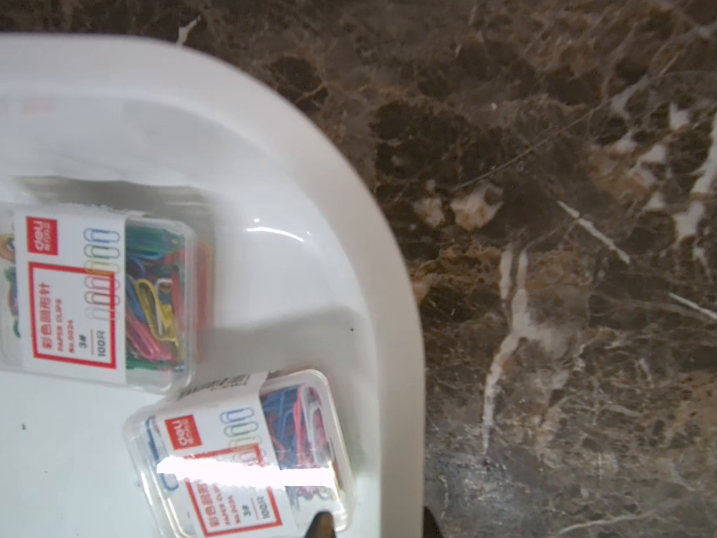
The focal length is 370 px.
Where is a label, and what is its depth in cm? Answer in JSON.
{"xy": [70, 251], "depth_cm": 11.0}
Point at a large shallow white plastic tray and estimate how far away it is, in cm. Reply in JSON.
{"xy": [1, 523], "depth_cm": 16.3}
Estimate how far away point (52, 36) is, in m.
0.125
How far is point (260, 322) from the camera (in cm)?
13.4
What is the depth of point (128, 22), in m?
0.122
